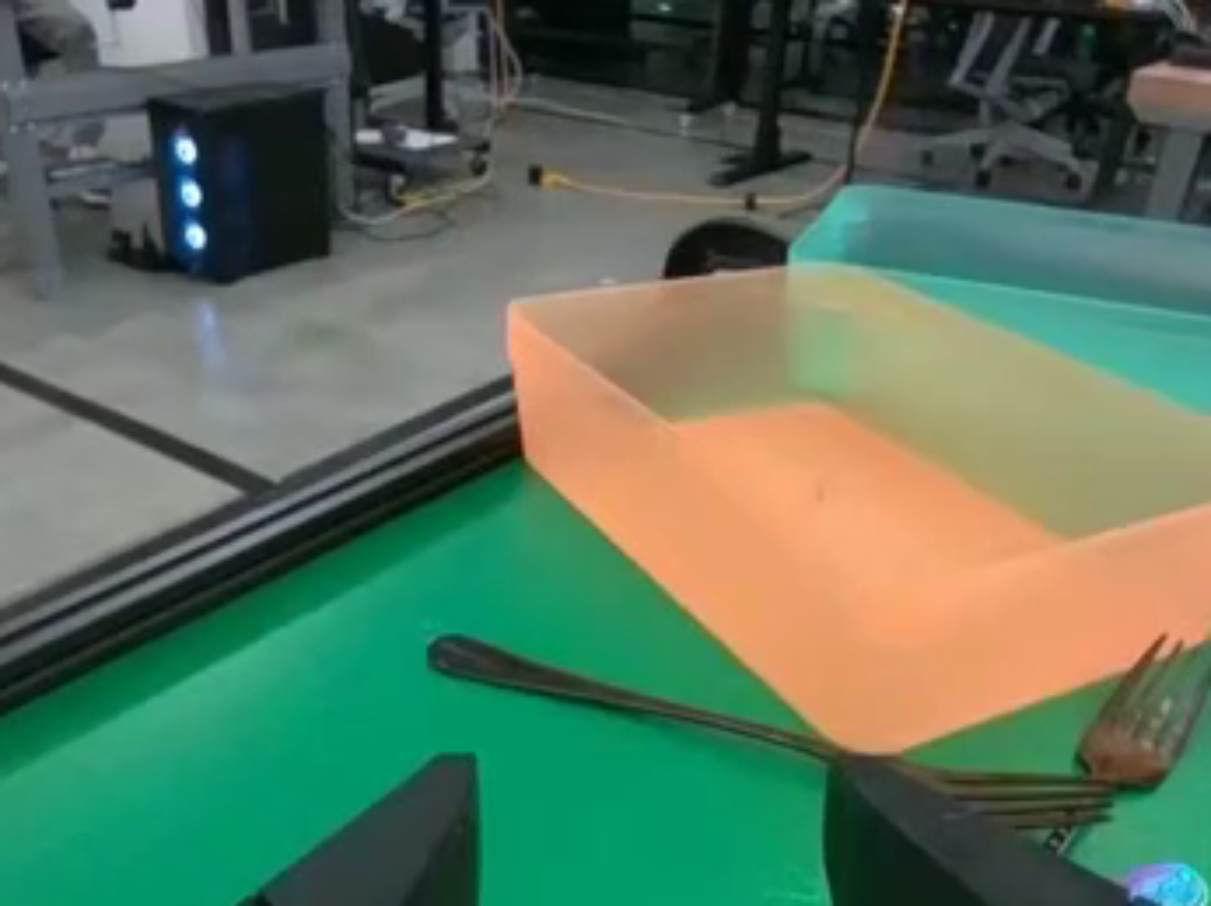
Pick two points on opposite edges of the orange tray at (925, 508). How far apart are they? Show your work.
Real size ≈ 25.7 cm
Opposite edges: (514, 360), (1153, 635)
Apparent size = √((1153 - 514)² + (635 - 360)²) = 696 px
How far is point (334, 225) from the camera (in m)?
3.70
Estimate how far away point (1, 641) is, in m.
0.35
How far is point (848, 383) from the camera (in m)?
0.56
